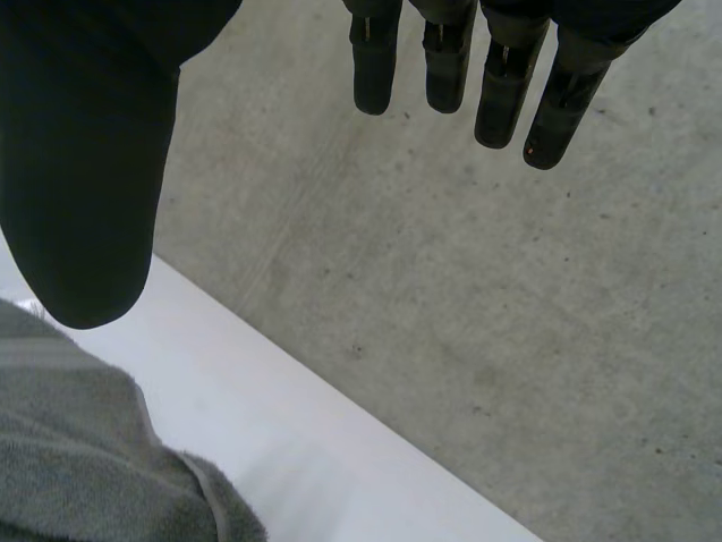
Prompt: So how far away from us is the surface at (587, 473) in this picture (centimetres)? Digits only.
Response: 64.3

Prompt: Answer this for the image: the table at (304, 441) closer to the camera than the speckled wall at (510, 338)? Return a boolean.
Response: true

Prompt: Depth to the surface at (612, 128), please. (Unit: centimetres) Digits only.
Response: 61.0

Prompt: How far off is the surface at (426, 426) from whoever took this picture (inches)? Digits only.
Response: 27.4

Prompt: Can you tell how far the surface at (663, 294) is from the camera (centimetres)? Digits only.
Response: 60.7

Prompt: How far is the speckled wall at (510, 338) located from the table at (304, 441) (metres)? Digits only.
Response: 0.328

